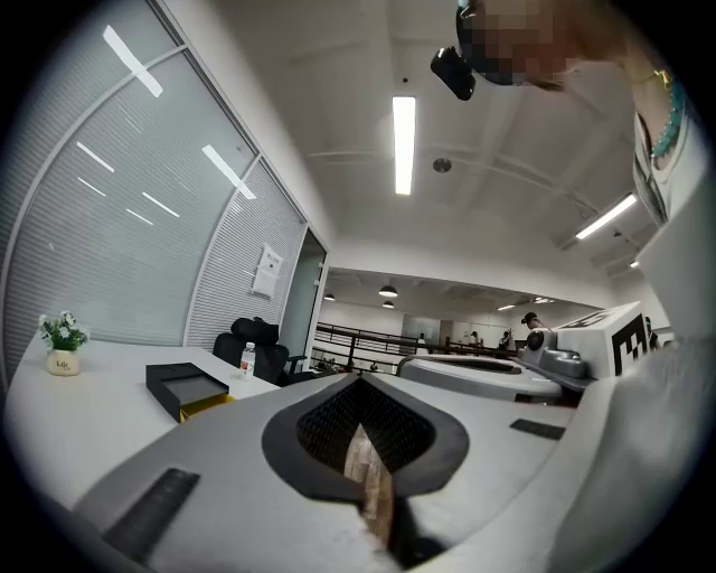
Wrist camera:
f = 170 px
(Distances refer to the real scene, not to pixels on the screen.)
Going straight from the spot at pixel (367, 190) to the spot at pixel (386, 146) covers 1086 mm.
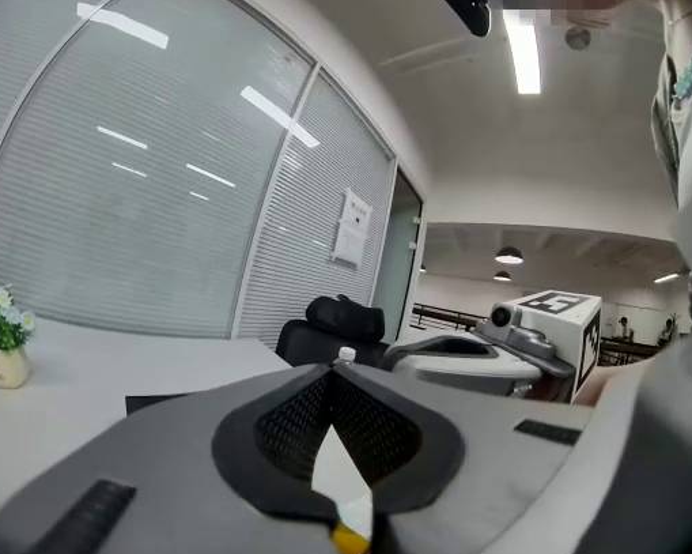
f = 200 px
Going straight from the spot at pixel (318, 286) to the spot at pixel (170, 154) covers 1031 mm.
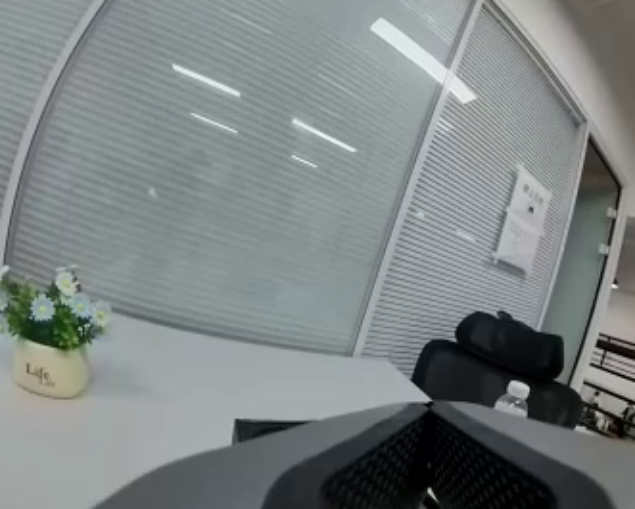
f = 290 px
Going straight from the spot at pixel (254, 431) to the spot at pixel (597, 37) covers 2915 mm.
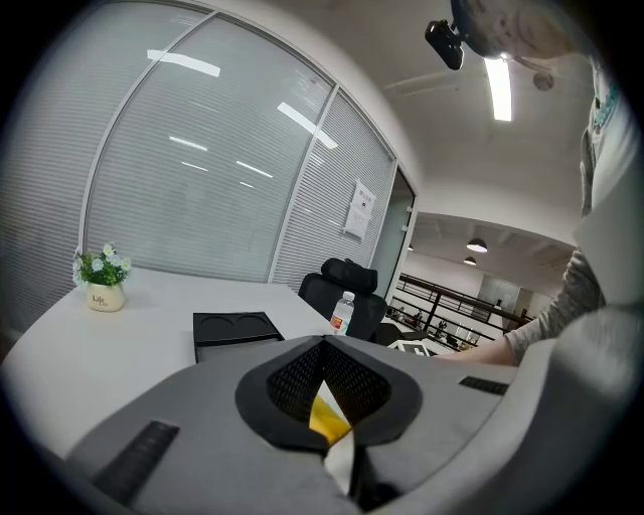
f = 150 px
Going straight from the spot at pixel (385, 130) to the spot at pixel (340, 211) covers 1221 mm.
